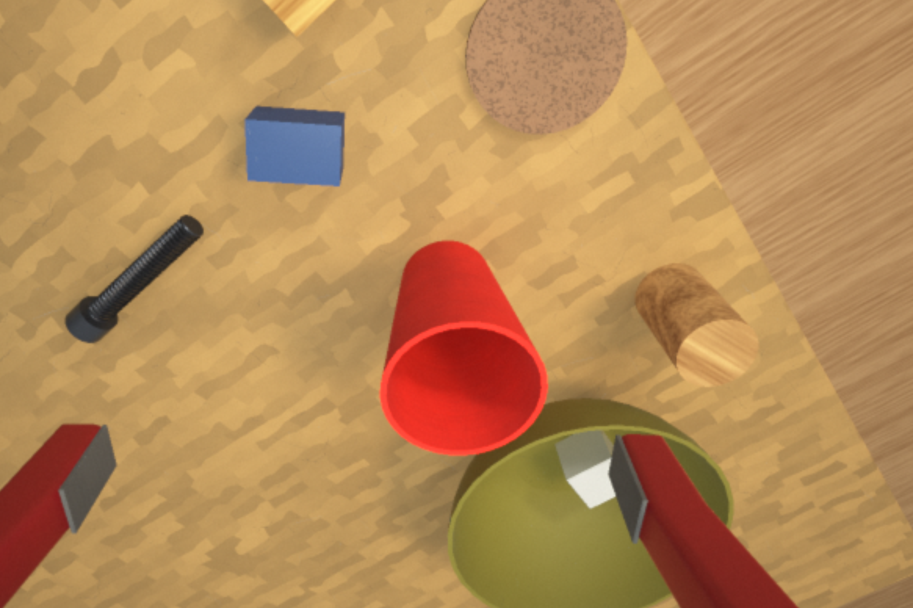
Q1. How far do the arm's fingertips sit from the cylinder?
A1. 26.3 centimeters

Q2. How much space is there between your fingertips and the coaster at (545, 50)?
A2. 25.4 centimeters

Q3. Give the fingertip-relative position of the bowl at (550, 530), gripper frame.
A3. 10.9 centimeters to the right, 30.3 centimeters down, 23.1 centimeters forward

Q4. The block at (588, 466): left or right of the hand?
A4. Right

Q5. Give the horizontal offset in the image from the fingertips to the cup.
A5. 3.4 centimeters to the right

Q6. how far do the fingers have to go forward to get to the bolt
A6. 21.5 centimeters

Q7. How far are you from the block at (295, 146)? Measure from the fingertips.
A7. 21.5 centimeters

